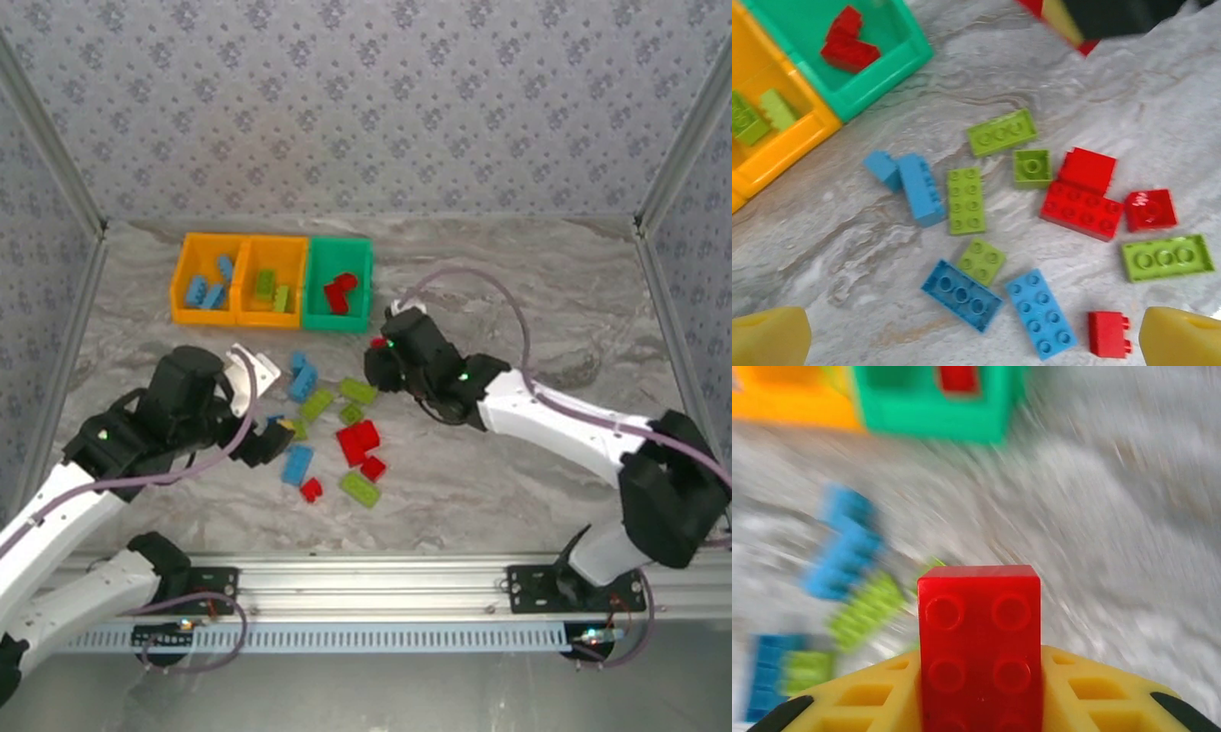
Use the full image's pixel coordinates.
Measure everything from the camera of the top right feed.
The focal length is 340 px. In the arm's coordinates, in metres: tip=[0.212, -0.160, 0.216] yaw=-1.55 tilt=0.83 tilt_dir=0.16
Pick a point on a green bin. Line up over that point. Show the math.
Green bin: pixel (875, 85)
Spot straight below the gripper: (1011, 328)
Error right in the picture ≈ -0.123 m
Error up in the picture ≈ 0.231 m
Picture right, in the arm's axes = (cos(yaw), sin(yaw)) = (cos(-1.55), sin(-1.55)) = (0.021, -1.000)
Picture up, in the arm's axes = (-sin(yaw), cos(yaw)) = (1.000, 0.021)
Move = error right × picture right + error up × picture up = -0.123 × (0.021, -1.000) + 0.231 × (1.000, 0.021) = (0.228, 0.128) m
New position = tip + move = (0.212, -0.160) + (0.228, 0.128) = (0.440, -0.032) m
Length of the move = √(0.228² + 0.128²) = 0.261 m
Lined up to begin with (within 0.02 m)? 0.261 ≥ 0.02, so no
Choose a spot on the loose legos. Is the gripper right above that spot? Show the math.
Loose legos: pixel (1067, 206)
Spot straight below the gripper: (1011, 328)
Error right in the picture ≈ 0.053 m
Error up in the picture ≈ 0.098 m
Picture right, in the arm's axes = (cos(yaw), sin(yaw)) = (cos(-1.55), sin(-1.55)) = (0.021, -1.000)
Picture up, in the arm's axes = (-sin(yaw), cos(yaw)) = (1.000, 0.021)
Move = error right × picture right + error up × picture up = 0.053 × (0.021, -1.000) + 0.098 × (1.000, 0.021) = (0.099, -0.051) m
New position = tip + move = (0.212, -0.160) + (0.099, -0.051) = (0.311, -0.211) m
Length of the move = √(0.099² + (-0.051)²) = 0.111 m
Lined up (within 0.02 m)? 0.111 ≥ 0.02, so no
